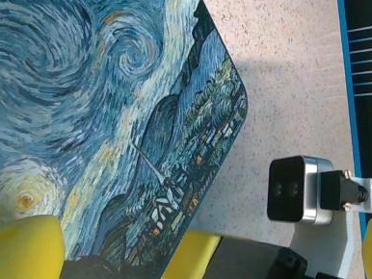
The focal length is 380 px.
The lateral move that lines the hand up with the painted lid at x=42, y=61 is 4.8 cm left.
Along where the gripper points, the separation between its tips and the painted lid at x=42, y=61 is 3.1 cm.
